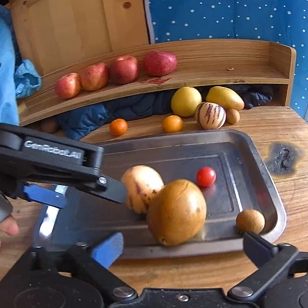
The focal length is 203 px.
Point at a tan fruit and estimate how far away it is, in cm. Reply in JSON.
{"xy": [177, 211], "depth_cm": 17.6}
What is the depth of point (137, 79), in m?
0.38
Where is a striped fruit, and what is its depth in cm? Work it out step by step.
Pixel: (141, 187)
Edge pixels: (126, 205), (151, 167)
Span in pixels = √((151 - 126)² + (205 - 167)²) = 45 px
Real span ≈ 4.9 cm
Distance = focal length × real span / span in pixels = 203 × 4.9 / 45 = 22.1 cm
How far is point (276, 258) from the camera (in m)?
0.08
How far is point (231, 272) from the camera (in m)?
0.17
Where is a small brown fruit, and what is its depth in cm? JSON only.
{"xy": [250, 221], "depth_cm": 18.9}
